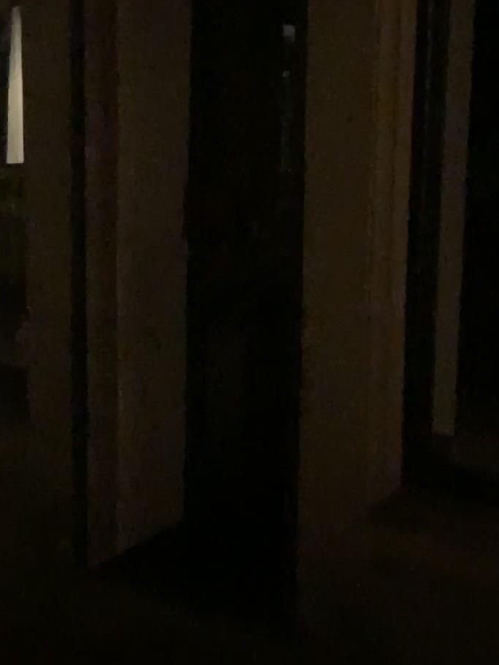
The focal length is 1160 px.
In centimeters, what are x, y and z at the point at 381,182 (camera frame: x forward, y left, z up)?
(292, -33, 38)

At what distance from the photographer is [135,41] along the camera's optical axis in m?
3.60

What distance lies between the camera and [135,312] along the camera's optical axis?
12.5 ft

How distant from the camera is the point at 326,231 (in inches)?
119

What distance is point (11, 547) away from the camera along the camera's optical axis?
387cm

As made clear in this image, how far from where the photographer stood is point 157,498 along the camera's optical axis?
4069 millimetres

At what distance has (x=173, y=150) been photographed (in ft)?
12.4

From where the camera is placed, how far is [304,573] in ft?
10.6

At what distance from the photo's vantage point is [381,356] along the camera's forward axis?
3052 mm

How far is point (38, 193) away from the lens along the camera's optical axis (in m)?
3.40

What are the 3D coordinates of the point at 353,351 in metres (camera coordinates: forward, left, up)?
(3.07, -0.27, -0.05)

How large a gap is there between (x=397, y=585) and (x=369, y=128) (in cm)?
117

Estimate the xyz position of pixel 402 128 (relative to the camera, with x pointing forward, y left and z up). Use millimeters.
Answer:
(2904, -389, 515)
